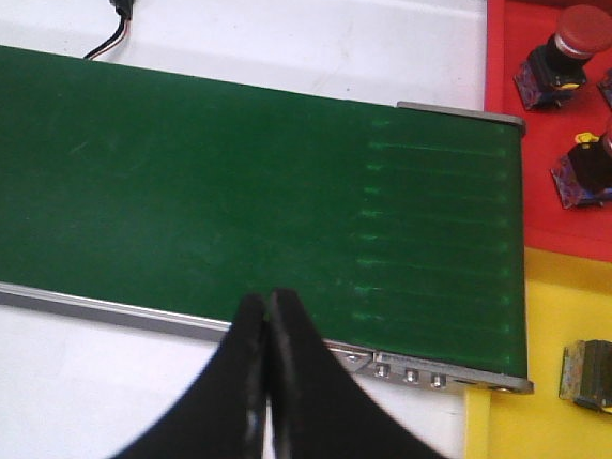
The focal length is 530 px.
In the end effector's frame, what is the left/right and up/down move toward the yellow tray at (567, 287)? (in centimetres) Right 19.2 cm, down 11.0 cm.
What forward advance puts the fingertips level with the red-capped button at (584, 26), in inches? About 10.2 in.
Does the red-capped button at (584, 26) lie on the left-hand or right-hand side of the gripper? Right.
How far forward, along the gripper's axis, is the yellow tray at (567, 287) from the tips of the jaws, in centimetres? About 20.6 cm.
